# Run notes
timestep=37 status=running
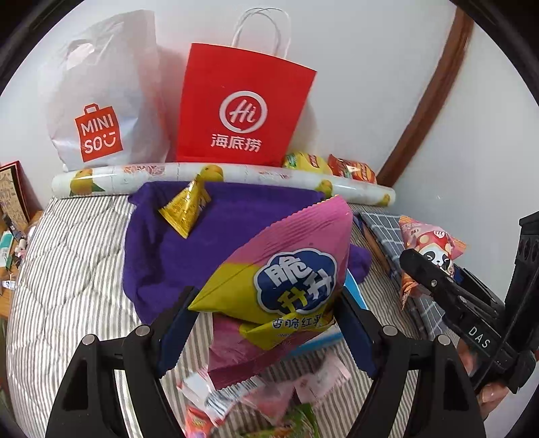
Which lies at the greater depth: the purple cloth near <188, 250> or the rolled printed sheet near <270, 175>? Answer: rolled printed sheet
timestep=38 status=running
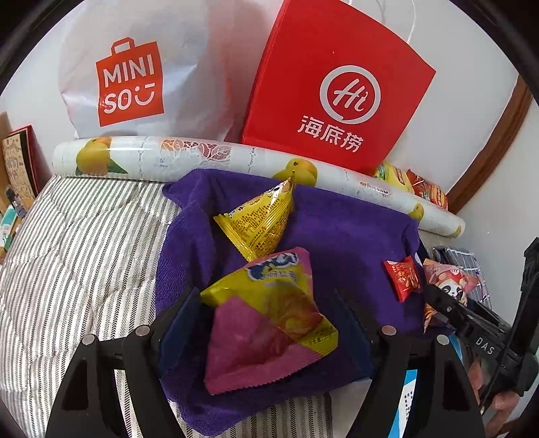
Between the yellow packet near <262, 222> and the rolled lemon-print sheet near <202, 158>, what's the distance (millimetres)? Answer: 94
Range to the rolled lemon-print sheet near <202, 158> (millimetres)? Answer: 197
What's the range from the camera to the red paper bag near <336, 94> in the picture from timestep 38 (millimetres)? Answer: 199
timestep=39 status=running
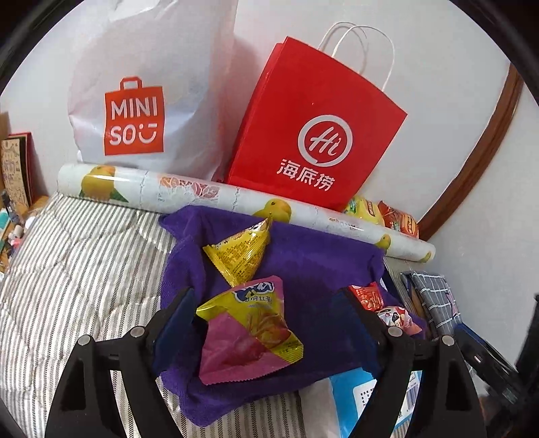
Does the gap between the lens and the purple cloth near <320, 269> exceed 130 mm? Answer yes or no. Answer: yes
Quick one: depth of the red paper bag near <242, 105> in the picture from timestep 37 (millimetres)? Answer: 304
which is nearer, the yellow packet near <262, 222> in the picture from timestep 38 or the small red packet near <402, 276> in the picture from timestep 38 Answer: yellow packet
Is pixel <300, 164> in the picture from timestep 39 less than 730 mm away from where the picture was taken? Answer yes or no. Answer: yes
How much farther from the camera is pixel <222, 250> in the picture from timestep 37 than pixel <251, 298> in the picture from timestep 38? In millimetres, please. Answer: 181
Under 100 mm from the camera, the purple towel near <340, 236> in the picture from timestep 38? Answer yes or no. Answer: no
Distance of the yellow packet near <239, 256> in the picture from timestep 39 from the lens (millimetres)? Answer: 222
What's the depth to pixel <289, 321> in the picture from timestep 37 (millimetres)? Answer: 87
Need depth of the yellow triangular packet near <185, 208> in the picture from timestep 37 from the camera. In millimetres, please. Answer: 285
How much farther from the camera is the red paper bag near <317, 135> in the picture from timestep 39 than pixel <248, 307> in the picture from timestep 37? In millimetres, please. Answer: 173
